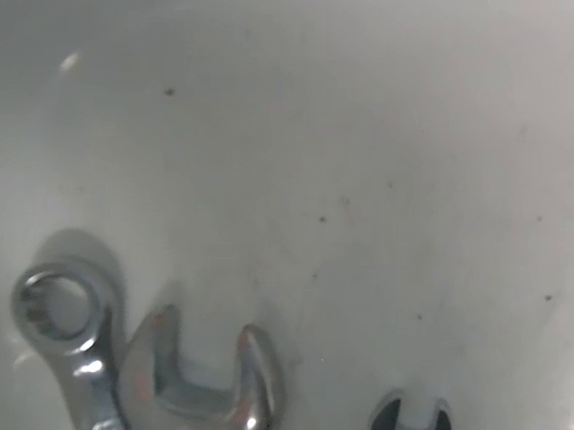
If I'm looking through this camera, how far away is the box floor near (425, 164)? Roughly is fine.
Its depth is about 3 inches.
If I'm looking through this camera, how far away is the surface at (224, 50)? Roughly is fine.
Its depth is about 3 inches.
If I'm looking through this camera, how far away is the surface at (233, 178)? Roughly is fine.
Its depth is about 3 inches.
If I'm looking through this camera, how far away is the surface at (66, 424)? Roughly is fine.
Its depth is about 4 inches.
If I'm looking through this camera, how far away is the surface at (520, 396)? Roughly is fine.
Its depth is about 3 inches.
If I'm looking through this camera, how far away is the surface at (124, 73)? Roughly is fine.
Its depth is about 3 inches.
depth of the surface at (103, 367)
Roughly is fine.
Maybe 4 inches.
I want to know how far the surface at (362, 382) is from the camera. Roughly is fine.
That's 3 inches.
